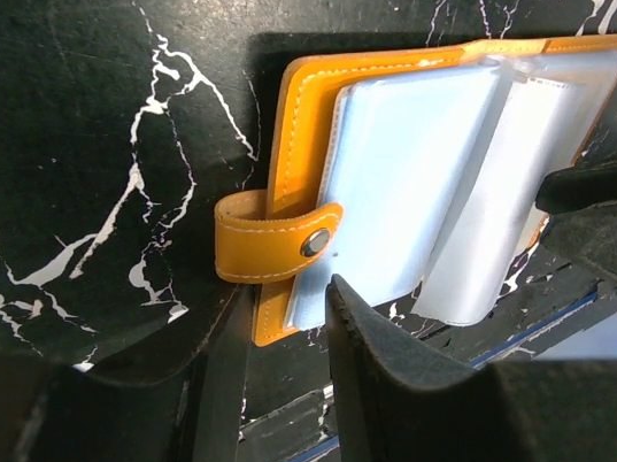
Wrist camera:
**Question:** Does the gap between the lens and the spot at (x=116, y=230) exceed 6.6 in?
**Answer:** no

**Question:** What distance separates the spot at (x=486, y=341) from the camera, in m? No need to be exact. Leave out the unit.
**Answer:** 0.32

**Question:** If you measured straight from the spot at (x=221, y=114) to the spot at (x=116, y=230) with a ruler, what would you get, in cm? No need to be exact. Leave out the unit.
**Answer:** 4

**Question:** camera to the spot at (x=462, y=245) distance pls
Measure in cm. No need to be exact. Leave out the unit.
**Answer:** 17

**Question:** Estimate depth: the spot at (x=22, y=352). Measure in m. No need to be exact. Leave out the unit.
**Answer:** 0.12

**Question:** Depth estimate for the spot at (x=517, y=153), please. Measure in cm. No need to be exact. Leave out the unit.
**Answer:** 15

